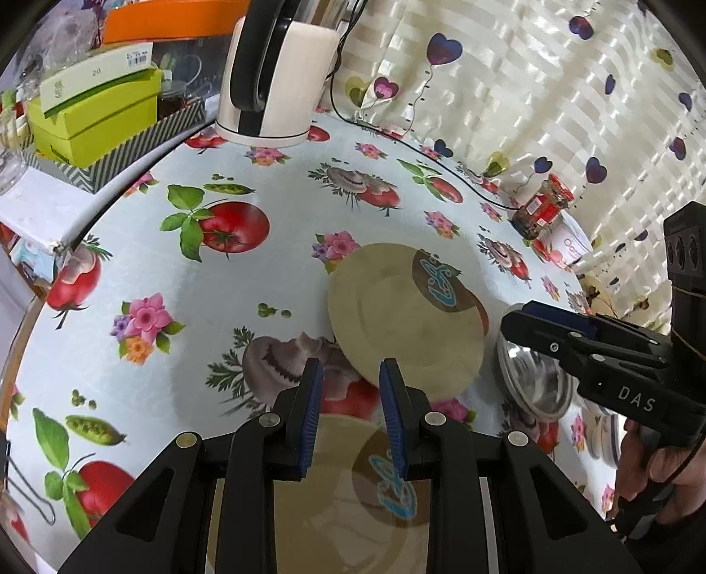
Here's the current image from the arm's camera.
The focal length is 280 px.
The range from the camera to the spot at (x=278, y=278) is 22 centimetres.
The spot at (x=278, y=278) and the spot at (x=159, y=247) are 11 centimetres apart.
Judging by eye, the spot at (x=321, y=466) is 14 centimetres from the camera.
